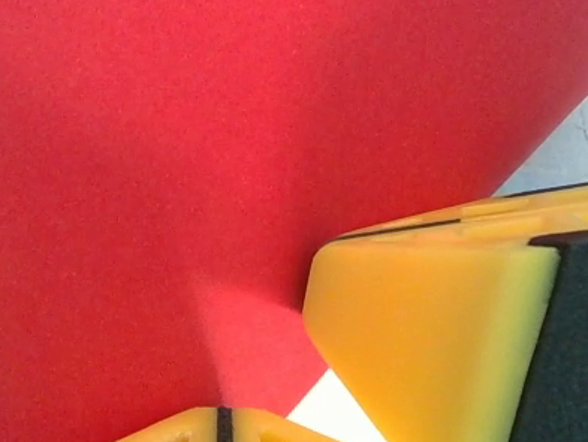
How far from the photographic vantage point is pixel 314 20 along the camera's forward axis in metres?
0.09

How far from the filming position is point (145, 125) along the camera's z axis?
7.6cm

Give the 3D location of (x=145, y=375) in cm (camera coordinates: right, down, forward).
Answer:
(-2.1, 2.2, 8.3)

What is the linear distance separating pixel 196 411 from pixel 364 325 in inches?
1.08

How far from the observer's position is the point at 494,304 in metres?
0.07

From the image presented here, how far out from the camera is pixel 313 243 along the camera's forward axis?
0.10 m

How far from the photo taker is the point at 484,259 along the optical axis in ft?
0.22

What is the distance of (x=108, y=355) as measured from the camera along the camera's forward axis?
0.08 meters

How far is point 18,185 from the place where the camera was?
0.07 metres

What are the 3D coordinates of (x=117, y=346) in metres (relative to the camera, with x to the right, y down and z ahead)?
(-0.025, 0.018, 0.080)

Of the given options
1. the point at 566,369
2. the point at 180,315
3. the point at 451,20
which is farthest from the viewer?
the point at 451,20

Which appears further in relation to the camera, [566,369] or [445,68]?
[445,68]

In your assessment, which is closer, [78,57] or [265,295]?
[78,57]

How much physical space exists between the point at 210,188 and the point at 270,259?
0.02 metres

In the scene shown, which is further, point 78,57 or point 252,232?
point 252,232

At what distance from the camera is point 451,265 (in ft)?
0.23

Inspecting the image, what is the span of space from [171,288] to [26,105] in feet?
0.10

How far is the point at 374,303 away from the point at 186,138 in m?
0.03

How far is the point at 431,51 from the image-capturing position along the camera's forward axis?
10.5 cm

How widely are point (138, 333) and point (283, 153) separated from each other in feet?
0.11

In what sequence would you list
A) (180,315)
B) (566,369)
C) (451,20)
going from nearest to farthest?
1. (566,369)
2. (180,315)
3. (451,20)

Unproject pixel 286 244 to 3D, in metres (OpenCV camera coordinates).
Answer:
(-0.001, 0.004, 0.094)
